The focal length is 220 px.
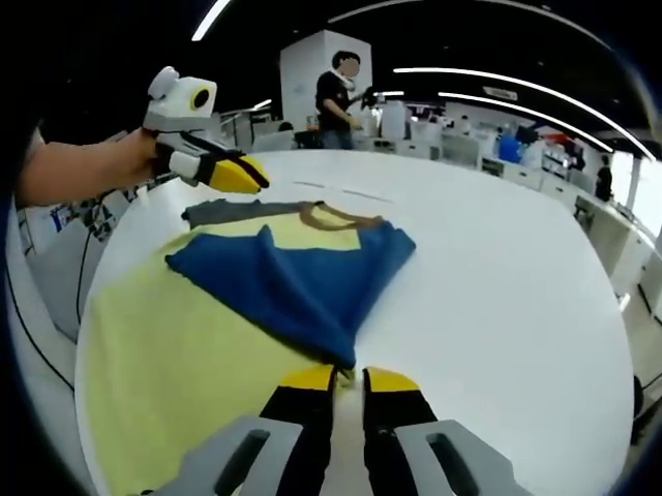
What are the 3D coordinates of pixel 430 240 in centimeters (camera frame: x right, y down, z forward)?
(11.1, -2.9, 25.6)

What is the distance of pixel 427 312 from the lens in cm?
16.1

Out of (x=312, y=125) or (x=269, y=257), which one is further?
(x=312, y=125)

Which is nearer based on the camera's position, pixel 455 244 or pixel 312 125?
pixel 455 244

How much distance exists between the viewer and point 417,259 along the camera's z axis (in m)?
0.222

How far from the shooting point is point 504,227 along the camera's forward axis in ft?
0.934

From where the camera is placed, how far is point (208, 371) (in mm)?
118

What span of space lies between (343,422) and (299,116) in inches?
134.21

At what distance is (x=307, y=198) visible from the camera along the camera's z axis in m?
0.401

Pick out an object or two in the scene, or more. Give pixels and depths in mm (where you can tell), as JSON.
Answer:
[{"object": "grey sleeve", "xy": [222, 212], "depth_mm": 379}, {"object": "brown collar", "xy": [336, 216], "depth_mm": 315}, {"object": "person", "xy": [339, 98]}, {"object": "yellow shirt", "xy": [176, 350], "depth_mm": 129}, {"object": "white table", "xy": [495, 269], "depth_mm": 201}]

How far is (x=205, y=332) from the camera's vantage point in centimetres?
14.8

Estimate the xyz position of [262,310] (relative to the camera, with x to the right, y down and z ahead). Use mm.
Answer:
(-64, 37, 165)

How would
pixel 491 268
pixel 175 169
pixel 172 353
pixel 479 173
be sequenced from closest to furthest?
1. pixel 172 353
2. pixel 175 169
3. pixel 491 268
4. pixel 479 173

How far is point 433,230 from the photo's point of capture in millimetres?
274

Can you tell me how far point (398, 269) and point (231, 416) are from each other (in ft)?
0.615

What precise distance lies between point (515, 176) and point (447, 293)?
2086 millimetres

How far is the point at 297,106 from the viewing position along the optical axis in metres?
2.541

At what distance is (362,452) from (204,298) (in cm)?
18.6
